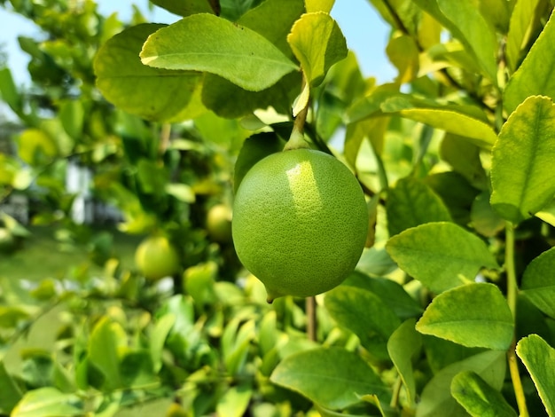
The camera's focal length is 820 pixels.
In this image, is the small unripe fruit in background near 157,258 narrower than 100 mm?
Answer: yep
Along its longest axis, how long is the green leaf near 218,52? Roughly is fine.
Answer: ~62 mm
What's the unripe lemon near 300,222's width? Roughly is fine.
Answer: ~59 mm
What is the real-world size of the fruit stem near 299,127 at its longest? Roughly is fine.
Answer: ~34 mm
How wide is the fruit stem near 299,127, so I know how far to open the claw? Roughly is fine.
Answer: ~5 mm
